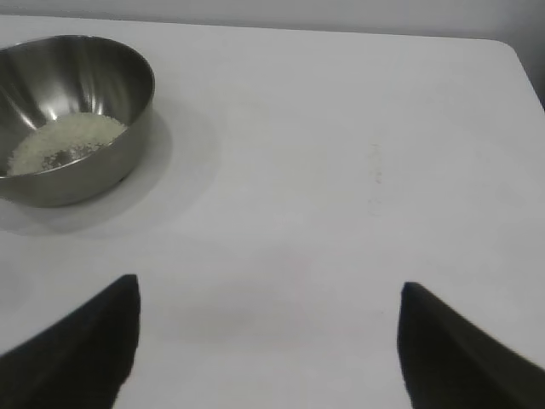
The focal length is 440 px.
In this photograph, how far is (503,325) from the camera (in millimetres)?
349

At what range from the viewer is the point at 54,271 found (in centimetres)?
38.2

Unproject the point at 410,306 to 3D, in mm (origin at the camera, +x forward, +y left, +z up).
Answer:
(114, -35, -29)

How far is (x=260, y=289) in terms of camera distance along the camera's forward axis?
14.55 inches

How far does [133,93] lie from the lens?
1.563ft

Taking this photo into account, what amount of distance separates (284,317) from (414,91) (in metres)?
0.348

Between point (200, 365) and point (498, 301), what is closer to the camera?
point (200, 365)

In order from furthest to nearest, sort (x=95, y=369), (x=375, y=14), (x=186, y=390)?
1. (x=375, y=14)
2. (x=186, y=390)
3. (x=95, y=369)

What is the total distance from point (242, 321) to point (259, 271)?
0.048m

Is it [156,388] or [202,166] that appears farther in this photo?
[202,166]

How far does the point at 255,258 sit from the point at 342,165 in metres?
0.148

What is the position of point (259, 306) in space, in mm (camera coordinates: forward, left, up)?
(359, 13, -91)

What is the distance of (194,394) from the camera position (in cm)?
31.4

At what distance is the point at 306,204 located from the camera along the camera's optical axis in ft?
1.414

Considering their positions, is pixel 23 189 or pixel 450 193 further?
pixel 450 193

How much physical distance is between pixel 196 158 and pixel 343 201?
0.165 metres

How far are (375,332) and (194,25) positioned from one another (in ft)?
1.757

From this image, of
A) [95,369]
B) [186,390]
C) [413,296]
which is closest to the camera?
[95,369]

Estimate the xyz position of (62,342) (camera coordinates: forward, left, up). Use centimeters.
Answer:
(8.3, 4.0, -2.8)

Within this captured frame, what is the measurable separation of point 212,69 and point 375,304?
0.384m

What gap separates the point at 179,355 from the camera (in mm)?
333

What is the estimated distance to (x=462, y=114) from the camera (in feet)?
1.717

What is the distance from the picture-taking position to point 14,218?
0.420 m
